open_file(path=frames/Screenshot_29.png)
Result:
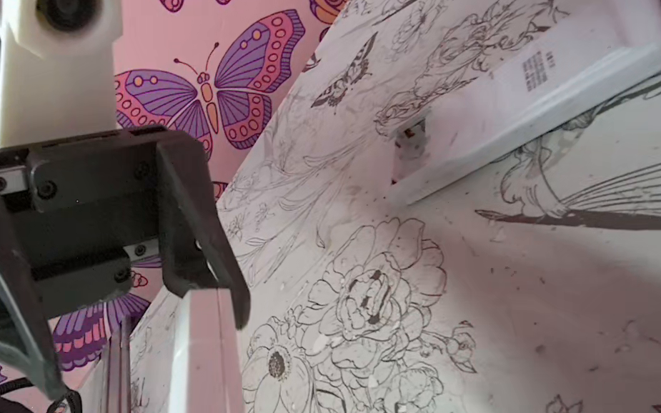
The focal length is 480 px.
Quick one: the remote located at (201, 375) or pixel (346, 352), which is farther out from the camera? Pixel (346, 352)
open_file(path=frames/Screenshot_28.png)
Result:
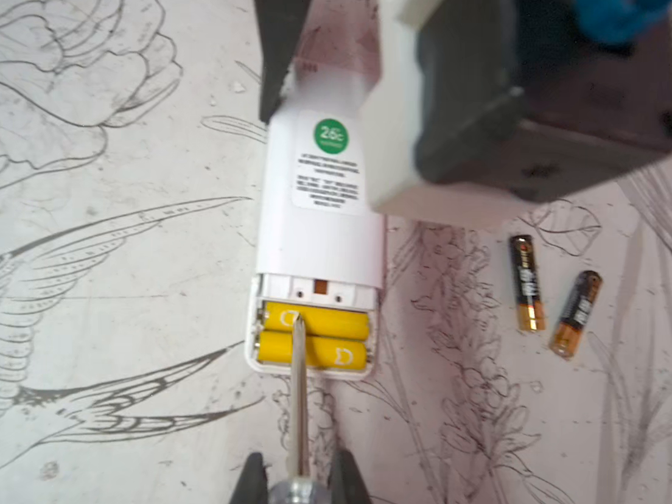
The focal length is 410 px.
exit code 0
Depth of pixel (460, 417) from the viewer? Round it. Approx. 8 in
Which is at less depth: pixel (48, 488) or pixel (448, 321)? Pixel (48, 488)
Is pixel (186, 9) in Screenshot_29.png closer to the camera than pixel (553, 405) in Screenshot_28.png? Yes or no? No
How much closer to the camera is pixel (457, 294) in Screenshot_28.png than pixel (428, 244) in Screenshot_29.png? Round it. 4 in
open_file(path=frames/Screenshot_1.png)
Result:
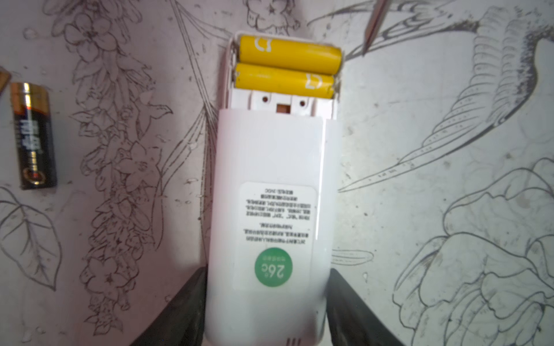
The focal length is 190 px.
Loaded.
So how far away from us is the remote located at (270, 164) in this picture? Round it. Approx. 3 in
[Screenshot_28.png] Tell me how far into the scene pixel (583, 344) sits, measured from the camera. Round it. Approx. 9 in
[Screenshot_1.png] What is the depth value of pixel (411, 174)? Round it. Approx. 4 in
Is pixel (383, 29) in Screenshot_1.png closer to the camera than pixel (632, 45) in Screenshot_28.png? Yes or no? No
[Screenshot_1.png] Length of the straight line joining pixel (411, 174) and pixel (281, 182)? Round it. Approx. 3 in
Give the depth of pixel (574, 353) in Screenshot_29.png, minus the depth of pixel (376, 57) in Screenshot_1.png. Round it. 4 in
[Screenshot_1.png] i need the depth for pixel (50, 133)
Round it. Approx. 4 in
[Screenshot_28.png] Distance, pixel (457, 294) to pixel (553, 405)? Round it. Approx. 3 in
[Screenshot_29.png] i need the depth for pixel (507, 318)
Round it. Approx. 9 in
